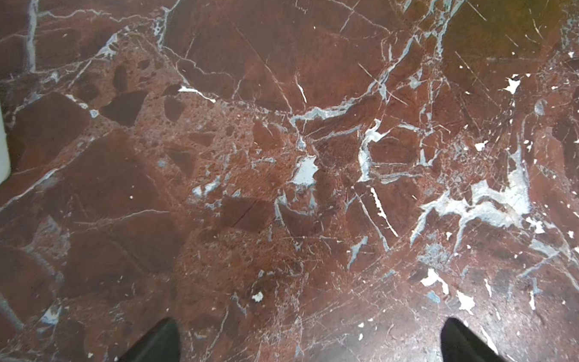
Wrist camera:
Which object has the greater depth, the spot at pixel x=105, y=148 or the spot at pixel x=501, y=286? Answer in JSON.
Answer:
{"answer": "spot at pixel x=105, y=148"}
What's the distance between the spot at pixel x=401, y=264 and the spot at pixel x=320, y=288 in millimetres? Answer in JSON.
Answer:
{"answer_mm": 53}
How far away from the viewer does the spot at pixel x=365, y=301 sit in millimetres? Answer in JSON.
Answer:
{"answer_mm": 177}
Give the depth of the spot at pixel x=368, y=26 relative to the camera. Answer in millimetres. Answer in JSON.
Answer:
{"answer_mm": 205}
